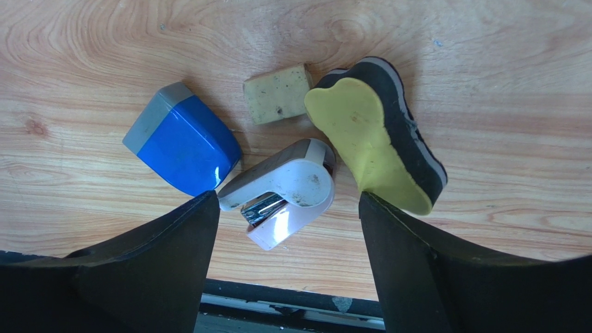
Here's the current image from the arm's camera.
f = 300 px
Which way, left or right in the image, would the white-and-pink stapler located at [285, 188] be shoved if the blue-and-grey block located at [182, 141] were pushed straight into it?
Answer:
right
To drag the blue-and-grey block located at [182, 141] away from the white-and-pink stapler located at [285, 188], should I pull it rightward in the picture?
Answer:
no
